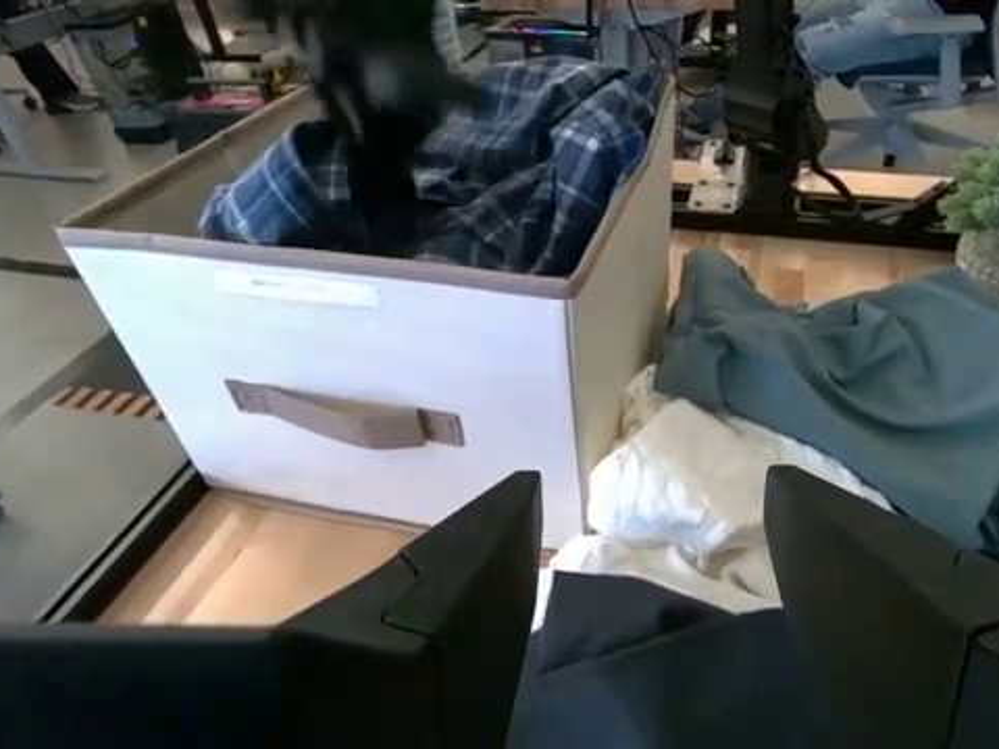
If the wrist camera were remounted upside down, on which side of the strap handle at <342, 419> would the gripper show up in its photos, left or right?

left

Would cropping away the left half of the photo leave the strap handle at <342, 419> in it?

no

